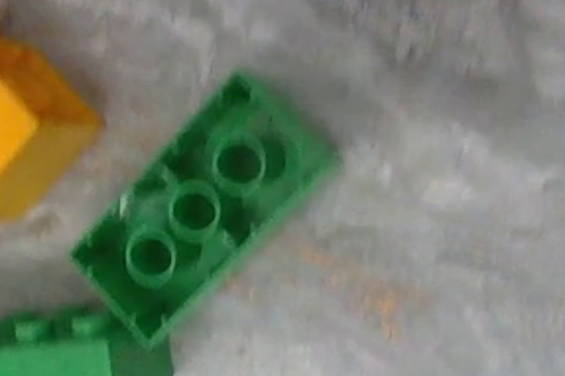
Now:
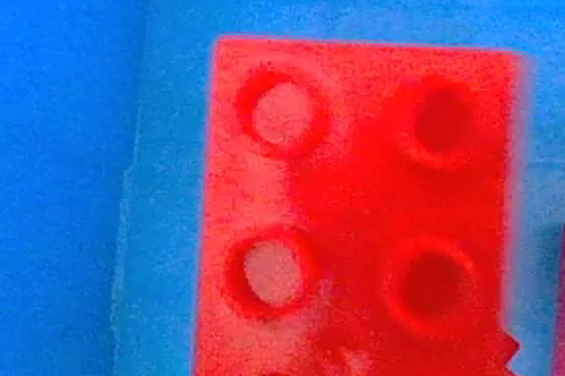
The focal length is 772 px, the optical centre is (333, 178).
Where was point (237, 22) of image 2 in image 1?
out of view
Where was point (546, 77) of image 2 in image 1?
out of view
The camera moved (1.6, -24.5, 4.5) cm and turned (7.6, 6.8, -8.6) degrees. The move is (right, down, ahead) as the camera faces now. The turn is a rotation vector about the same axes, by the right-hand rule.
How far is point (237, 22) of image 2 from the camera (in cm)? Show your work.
Same point in image 1: out of view, so can't triangulate
Depth ~ 17.4 cm
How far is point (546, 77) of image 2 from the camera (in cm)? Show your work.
Same point in image 1: out of view, so can't triangulate
Depth ~ 16.6 cm
